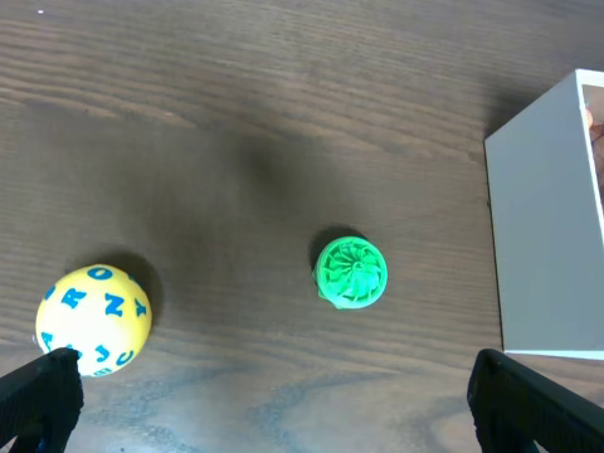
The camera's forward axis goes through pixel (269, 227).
How is the green round toy positioned relative to the gripper's fingertips? Answer with x, y, z in centimetres, where the camera axes are x right, y up, z backward.

[5.8, 0.2, -19.4]

Starting at the gripper's fingertips, how far do you go along each camera axis (x right, y up, z backward) to get to the yellow lettered ball? Answer in centimetres as x, y, z.

[-9.6, -1.8, -13.3]

